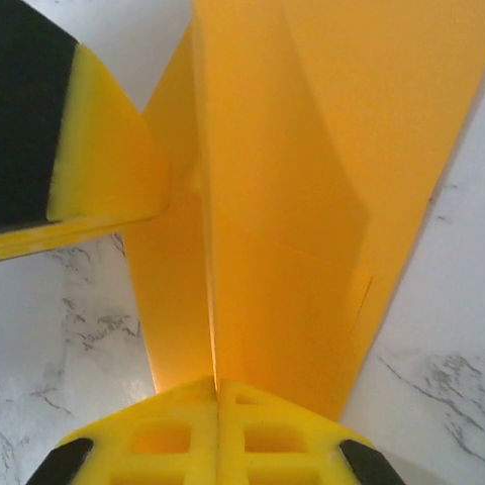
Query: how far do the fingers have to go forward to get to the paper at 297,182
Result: 3.4 cm
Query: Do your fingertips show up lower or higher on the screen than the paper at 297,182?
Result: lower
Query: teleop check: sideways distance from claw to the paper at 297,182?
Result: right by 2.1 cm
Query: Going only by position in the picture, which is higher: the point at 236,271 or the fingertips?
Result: the point at 236,271
